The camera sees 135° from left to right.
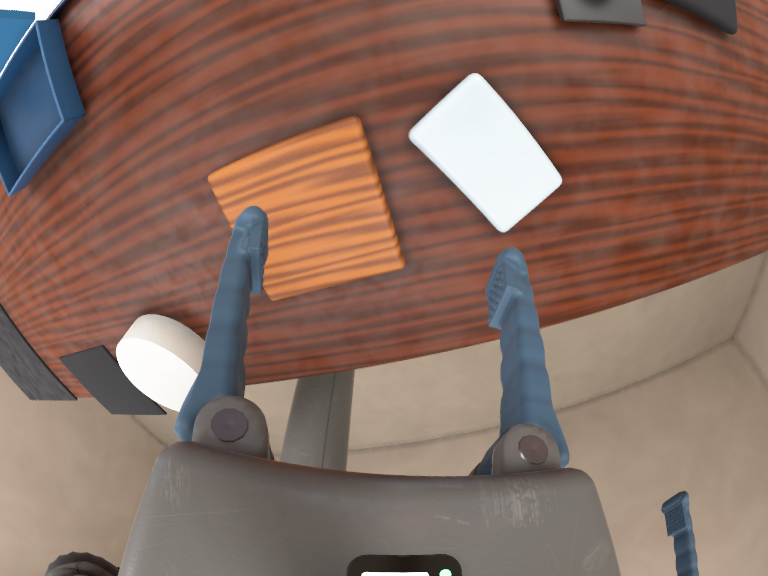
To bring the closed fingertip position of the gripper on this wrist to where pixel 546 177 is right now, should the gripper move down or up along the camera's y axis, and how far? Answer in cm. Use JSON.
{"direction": "up", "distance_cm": 7.0}

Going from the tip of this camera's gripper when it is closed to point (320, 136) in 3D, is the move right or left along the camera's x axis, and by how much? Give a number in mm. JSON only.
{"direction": "left", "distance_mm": 47}

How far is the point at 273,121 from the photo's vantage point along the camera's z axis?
8.80 inches

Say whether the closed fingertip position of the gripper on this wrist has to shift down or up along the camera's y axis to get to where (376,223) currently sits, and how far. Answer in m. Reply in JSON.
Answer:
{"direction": "up", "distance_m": 0.032}

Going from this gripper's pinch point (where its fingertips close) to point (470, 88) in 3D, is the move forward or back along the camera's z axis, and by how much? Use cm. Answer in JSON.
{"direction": "forward", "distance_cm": 2.2}

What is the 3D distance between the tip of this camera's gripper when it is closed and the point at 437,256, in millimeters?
129

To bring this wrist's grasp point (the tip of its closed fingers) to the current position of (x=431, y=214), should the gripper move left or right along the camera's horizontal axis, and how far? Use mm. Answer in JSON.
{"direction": "right", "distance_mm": 41}

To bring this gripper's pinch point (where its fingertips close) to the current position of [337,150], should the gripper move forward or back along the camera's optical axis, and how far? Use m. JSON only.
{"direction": "forward", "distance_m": 0.054}

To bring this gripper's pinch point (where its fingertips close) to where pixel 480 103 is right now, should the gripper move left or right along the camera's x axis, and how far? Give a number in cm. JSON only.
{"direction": "right", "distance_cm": 7.1}

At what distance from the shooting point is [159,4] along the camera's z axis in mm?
150

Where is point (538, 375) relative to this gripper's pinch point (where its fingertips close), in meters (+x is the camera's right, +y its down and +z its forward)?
(0.053, 0.051, -0.076)

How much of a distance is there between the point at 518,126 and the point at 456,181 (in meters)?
0.07

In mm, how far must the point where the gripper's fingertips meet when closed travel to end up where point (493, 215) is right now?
128

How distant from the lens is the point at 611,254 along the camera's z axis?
288 millimetres

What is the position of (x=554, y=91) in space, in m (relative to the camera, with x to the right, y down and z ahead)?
(0.137, -0.158, 0.203)

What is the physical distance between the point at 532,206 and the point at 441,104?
0.11 metres

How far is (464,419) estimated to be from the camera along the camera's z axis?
5.739 ft

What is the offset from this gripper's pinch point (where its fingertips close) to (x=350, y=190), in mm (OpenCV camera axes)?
(-26, -56, 73)

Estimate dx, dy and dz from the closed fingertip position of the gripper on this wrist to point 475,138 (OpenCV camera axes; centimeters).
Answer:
(6.9, -9.1, 4.4)

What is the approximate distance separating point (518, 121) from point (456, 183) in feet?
0.23
